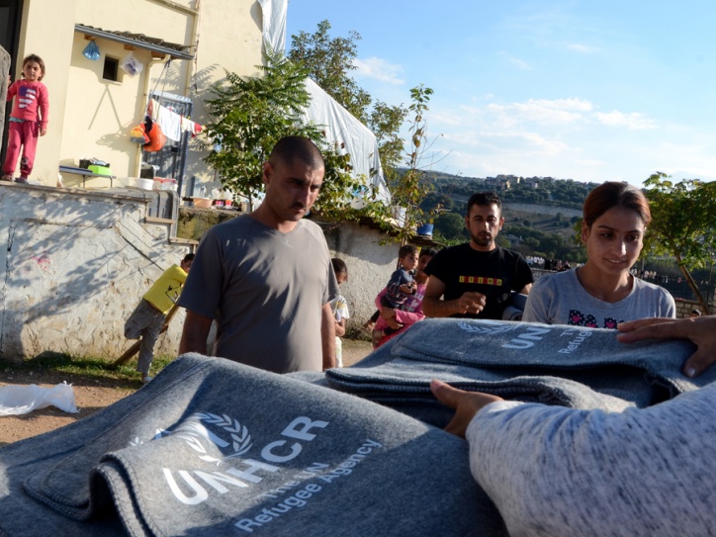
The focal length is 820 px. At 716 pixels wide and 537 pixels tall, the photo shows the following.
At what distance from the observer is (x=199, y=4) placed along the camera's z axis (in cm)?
1690

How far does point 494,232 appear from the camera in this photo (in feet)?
15.6

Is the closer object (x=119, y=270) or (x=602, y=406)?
(x=602, y=406)

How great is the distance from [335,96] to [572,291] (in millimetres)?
22067

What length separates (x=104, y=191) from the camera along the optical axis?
376 inches

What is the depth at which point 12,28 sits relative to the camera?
10.9 m

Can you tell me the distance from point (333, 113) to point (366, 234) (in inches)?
294

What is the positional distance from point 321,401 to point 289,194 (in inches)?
93.5

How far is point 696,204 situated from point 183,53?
1181 centimetres

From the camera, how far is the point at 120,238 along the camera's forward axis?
949 cm

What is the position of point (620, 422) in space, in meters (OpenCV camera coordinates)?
(0.34, 0.20, 1.05)

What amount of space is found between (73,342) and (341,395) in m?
8.33

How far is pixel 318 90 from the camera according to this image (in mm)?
20596

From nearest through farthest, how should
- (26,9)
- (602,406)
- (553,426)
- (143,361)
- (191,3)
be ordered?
(553,426) → (602,406) → (143,361) → (26,9) → (191,3)

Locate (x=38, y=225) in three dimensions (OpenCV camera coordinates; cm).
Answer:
(-343, -46, 880)

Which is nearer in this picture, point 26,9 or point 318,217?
point 26,9

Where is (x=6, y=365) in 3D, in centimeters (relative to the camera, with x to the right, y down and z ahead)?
(-364, 100, 849)

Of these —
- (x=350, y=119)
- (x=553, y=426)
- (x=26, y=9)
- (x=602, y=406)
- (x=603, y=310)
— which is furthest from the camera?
(x=350, y=119)

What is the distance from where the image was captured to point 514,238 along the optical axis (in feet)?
129

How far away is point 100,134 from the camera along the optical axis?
1452cm

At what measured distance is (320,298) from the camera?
3977mm

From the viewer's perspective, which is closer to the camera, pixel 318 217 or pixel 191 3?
pixel 318 217

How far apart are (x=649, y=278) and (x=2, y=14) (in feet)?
50.0
